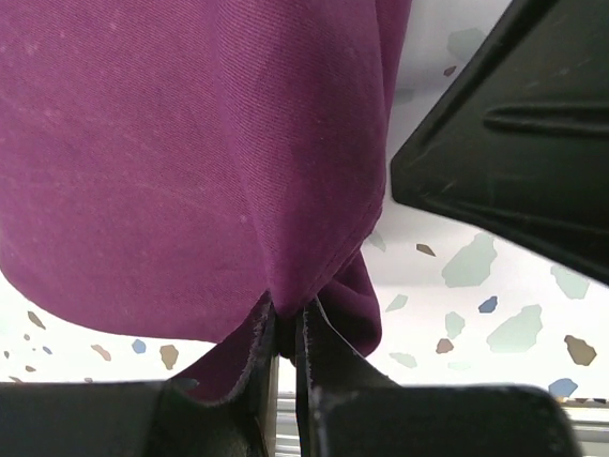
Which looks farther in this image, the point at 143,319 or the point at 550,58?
the point at 143,319

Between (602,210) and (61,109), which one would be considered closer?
(602,210)

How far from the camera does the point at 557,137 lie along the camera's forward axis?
0.238ft

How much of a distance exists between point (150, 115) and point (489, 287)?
16.8 cm

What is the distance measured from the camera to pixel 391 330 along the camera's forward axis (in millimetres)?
229

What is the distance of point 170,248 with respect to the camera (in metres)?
0.154

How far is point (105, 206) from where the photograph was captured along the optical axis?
0.513 ft

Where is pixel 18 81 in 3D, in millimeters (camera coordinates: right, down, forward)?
(-100, -51, 146)

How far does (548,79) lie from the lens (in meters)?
0.072

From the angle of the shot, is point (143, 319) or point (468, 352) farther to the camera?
point (468, 352)

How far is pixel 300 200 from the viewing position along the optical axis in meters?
0.106

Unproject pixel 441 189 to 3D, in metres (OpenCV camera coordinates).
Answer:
(0.033, -0.009, 0.098)

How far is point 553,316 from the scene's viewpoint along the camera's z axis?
0.642 feet

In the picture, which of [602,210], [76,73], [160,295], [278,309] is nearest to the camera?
[602,210]

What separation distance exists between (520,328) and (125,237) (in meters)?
0.186

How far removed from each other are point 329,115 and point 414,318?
0.495 ft

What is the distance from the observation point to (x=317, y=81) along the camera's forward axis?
97 millimetres

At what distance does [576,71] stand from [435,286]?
6.06 inches

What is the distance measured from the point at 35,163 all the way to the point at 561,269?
0.224 m

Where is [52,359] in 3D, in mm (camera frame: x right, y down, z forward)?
(-210, 109, 350)

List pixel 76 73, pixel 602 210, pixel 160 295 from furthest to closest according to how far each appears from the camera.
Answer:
1. pixel 160 295
2. pixel 76 73
3. pixel 602 210

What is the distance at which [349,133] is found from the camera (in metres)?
0.108

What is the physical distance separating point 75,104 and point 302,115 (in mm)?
92
